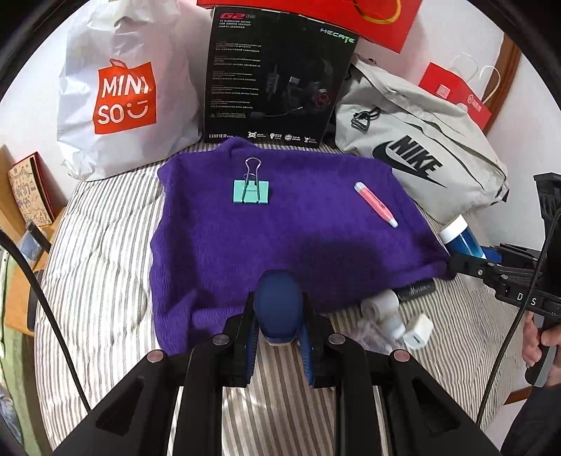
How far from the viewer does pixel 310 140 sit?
352 mm

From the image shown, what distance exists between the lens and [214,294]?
186 mm

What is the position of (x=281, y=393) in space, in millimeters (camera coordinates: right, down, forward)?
(3, 127, 150)

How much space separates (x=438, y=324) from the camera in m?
0.21

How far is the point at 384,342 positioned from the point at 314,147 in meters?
0.34

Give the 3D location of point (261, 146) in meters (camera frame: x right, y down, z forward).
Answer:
(-0.027, -0.165, 0.339)

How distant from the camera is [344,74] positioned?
245 mm

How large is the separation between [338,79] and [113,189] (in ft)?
1.22

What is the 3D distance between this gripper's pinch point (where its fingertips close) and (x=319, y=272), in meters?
0.10

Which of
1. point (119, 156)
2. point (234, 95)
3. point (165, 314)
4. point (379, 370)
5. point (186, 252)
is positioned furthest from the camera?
point (234, 95)

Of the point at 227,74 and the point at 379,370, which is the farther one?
the point at 227,74

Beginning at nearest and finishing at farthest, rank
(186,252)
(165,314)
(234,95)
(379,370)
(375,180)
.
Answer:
(379,370) < (165,314) < (186,252) < (234,95) < (375,180)

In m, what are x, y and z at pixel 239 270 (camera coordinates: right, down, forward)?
(-0.037, 0.026, 0.204)

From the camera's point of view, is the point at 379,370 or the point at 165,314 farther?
the point at 165,314

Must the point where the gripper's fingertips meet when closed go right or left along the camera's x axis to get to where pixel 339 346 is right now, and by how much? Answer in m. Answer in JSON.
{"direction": "right", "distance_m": 0.023}

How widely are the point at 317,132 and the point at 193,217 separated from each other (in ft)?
0.85

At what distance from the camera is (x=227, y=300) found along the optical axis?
0.18 m

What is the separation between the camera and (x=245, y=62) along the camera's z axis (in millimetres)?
214

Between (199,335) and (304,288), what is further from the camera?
(304,288)

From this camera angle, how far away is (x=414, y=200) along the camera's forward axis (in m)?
0.34

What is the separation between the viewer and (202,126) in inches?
11.85

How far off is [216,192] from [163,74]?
16.1 cm

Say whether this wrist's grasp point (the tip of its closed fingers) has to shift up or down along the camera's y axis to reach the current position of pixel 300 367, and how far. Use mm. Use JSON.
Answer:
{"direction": "down", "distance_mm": 74}

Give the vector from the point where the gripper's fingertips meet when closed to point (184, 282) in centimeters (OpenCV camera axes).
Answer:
(-7.8, -0.2, 3.8)

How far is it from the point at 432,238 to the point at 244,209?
0.840 ft

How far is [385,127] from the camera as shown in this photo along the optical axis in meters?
0.29

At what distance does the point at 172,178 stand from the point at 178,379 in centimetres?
21.4
